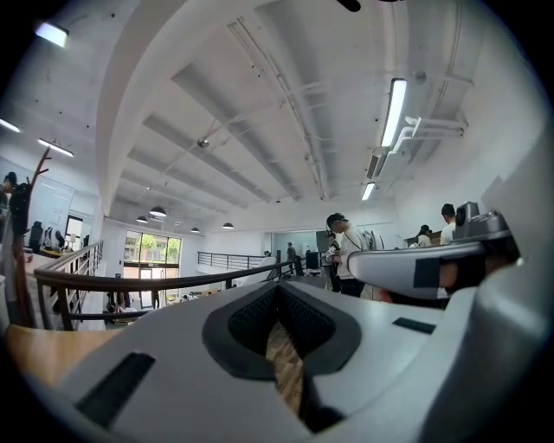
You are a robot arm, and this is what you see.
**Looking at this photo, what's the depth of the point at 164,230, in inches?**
193.2 inches

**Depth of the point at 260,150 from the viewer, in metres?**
2.936 metres

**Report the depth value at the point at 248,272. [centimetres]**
155.1 centimetres

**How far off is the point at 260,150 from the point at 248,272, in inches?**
107.4 inches

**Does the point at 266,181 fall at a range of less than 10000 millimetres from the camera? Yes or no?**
yes

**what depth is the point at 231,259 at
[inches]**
226.0 inches

